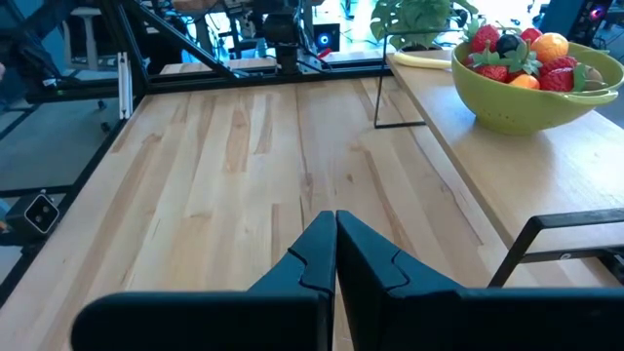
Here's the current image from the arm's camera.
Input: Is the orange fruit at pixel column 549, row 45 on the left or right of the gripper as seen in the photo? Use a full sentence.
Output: From the hand's current position, the orange fruit at pixel column 549, row 45 is to the right.
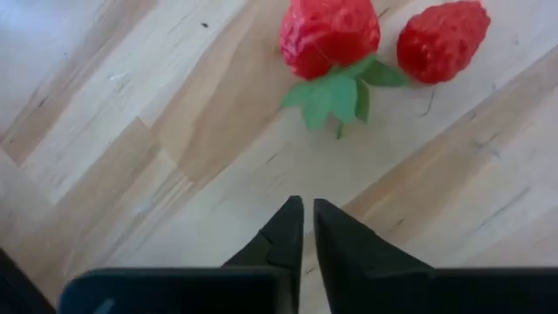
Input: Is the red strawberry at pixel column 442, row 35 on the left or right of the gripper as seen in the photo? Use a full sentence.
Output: From the hand's current position, the red strawberry at pixel column 442, row 35 is to the right.
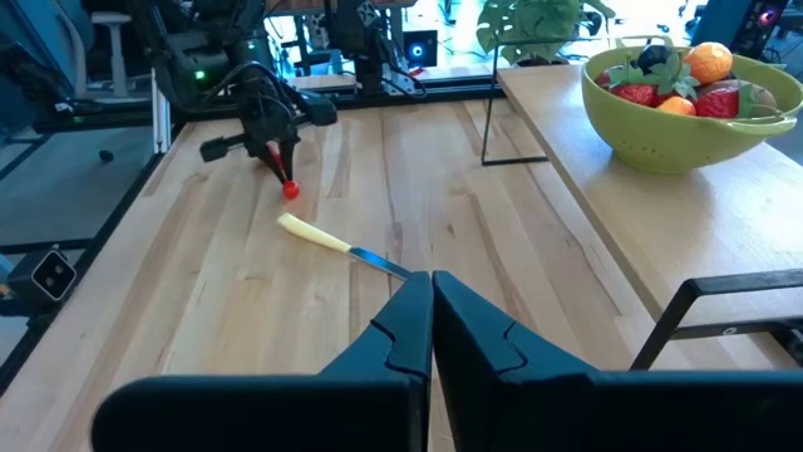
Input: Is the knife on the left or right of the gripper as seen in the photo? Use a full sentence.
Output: From the hand's current position, the knife is to the left.
